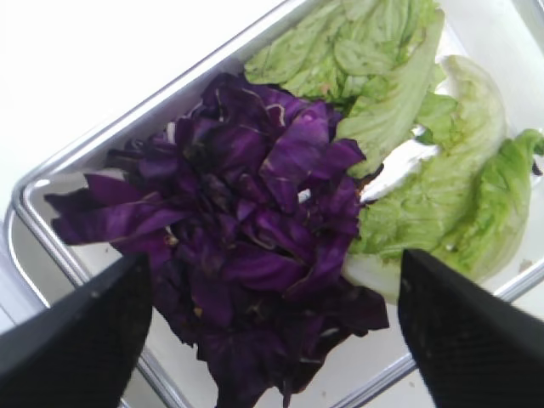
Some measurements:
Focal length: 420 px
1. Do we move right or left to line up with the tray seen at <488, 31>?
Right for the tray seen at <488, 31>.
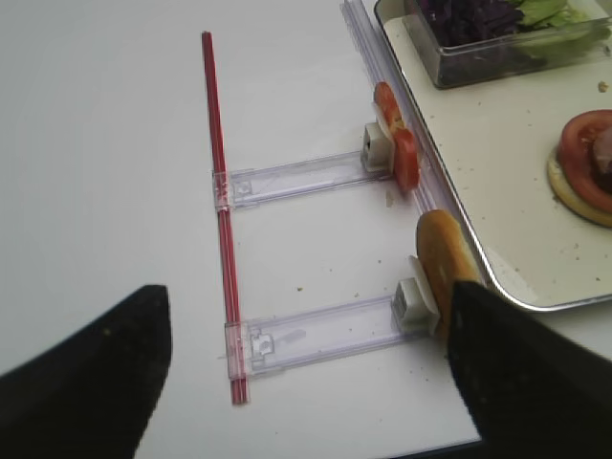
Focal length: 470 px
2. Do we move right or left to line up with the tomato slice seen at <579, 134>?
Right for the tomato slice seen at <579, 134>.
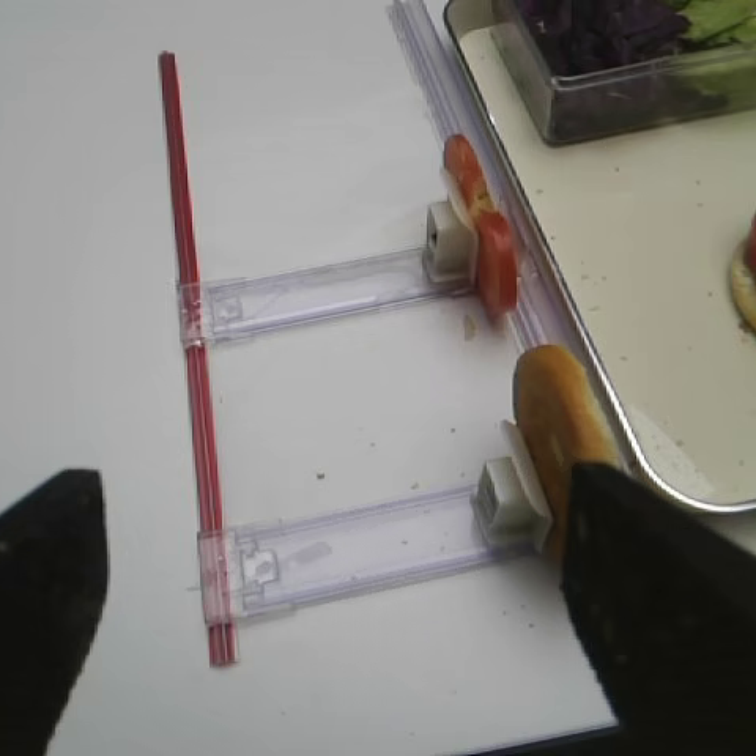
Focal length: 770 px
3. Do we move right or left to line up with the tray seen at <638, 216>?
Right for the tray seen at <638, 216>.
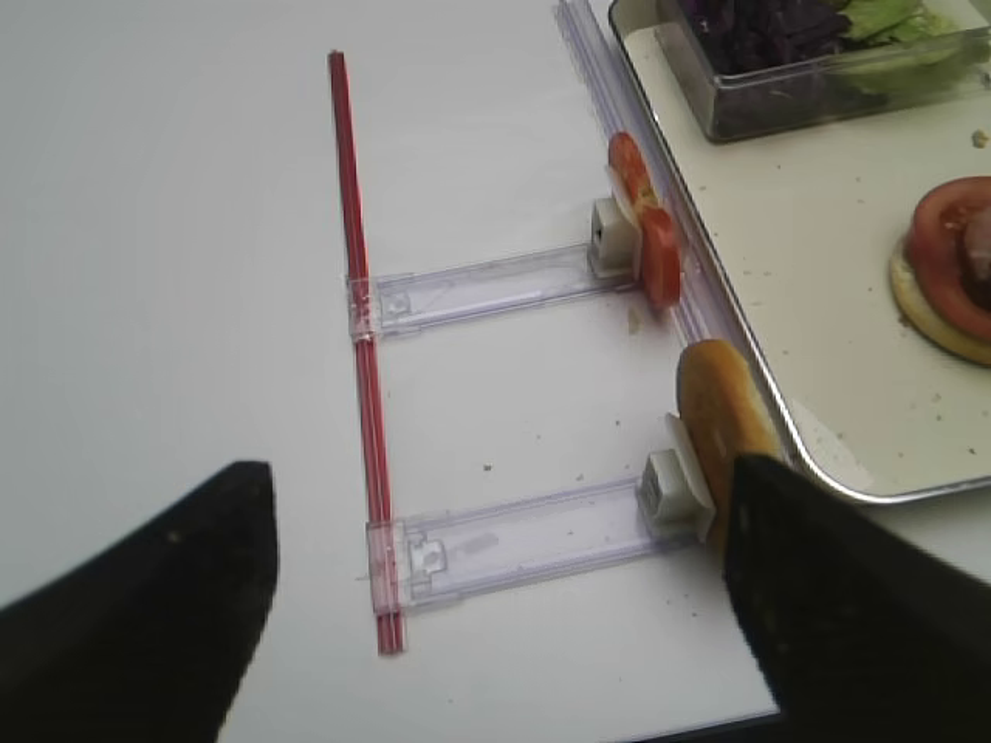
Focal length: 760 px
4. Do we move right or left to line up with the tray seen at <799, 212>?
Right for the tray seen at <799, 212>.
